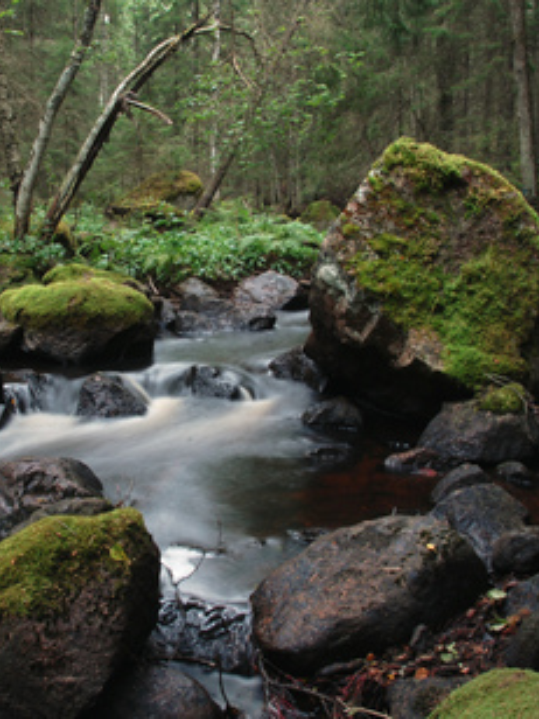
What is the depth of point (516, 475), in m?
5.855
